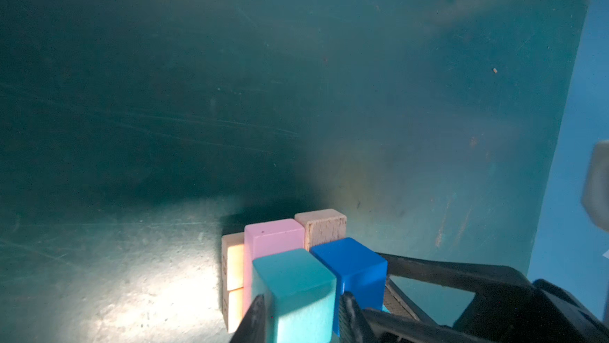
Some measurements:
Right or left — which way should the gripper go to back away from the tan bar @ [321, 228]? Left.
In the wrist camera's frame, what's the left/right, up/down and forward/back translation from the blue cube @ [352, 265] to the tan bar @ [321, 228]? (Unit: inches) Left 0.6 in, up 0.5 in and forward 0.6 in.
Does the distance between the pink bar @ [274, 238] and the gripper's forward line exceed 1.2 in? No.
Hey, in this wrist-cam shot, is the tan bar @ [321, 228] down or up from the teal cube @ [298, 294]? Up.
